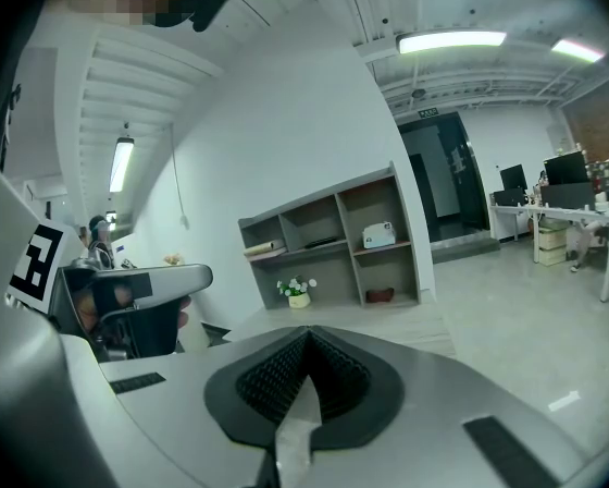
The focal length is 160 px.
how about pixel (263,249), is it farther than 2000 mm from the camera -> No
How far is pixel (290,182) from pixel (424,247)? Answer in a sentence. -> A straight line from pixel (290,182) to pixel (424,247) would be 739 mm long.
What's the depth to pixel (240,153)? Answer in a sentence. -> The distance from the camera to pixel (240,153) is 971 mm.
